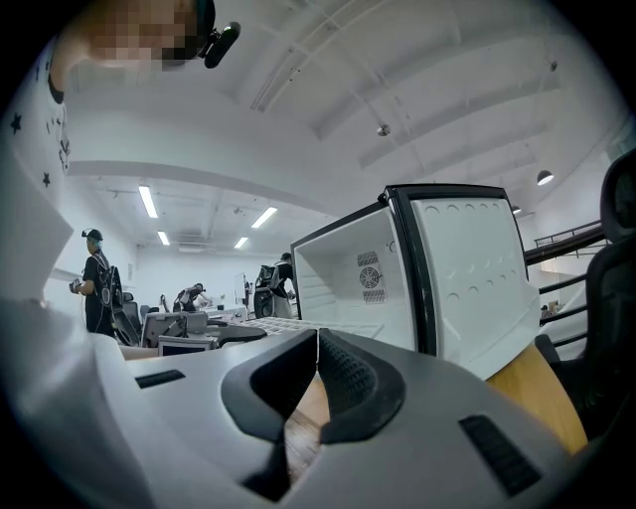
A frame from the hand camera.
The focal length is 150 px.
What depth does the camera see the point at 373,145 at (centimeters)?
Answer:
257.9 centimeters
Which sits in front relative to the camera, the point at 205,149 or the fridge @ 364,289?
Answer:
the fridge @ 364,289
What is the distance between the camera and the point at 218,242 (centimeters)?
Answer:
467.9 centimeters
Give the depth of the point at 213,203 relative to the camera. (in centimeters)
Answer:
299.5 centimeters
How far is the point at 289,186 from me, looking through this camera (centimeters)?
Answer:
172.0 centimeters
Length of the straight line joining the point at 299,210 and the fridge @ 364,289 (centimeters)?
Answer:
355.3 centimeters
